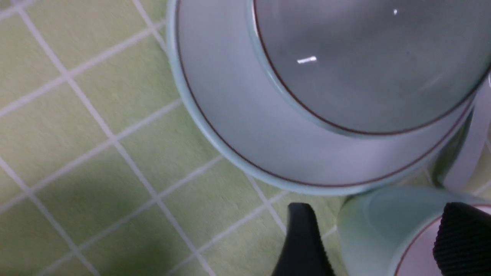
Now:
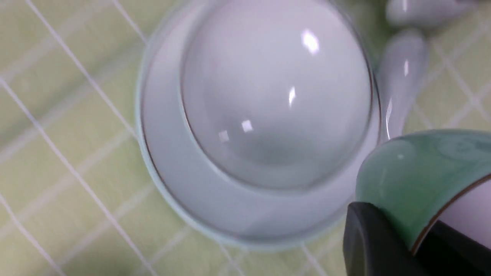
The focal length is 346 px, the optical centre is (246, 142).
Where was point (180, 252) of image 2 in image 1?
[202, 187]
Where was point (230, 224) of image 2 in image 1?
[274, 157]
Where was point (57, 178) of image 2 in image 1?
[31, 72]
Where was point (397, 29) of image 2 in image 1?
out of view
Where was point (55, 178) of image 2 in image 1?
[27, 71]
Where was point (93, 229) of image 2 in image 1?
[84, 149]
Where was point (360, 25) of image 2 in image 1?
out of view
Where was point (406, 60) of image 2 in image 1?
out of view
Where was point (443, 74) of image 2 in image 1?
out of view
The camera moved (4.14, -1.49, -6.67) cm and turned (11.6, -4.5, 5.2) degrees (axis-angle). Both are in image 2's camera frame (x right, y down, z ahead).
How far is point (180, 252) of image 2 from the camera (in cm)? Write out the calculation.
Match in image 1: (202, 187)
Lens distortion: small
With the camera's turn undone = (202, 187) rotated by (-11.6, 4.5, -5.2) degrees = (236, 263)
Shift in x = 236 - 180 = 56 px
Pixels from centre = 236 - 246 = -10 px
Depth = (focal length × move right - pixels from centre × move ahead) / shift = (346 × 4.14 - (-10) × (-6.67)) / 56 = (1432.44 - 66.7) / 56 = 1365.74 / 56 = 24.4 cm
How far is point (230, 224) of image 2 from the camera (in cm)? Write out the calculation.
Match in image 1: (274, 157)
Lens distortion: small
With the camera's turn undone = (274, 157) rotated by (-11.6, 4.5, -5.2) degrees = (307, 225)
Shift in x = 307 - 230 = 77 px
Pixels from centre = 307 - 246 = 61 px
Depth = (focal length × move right - pixels from centre × move ahead) / shift = (346 × 4.14 - 61 × (-6.67)) / 77 = (1432.44 - (-406.87)) / 77 = 1839.31 / 77 = 23.9 cm
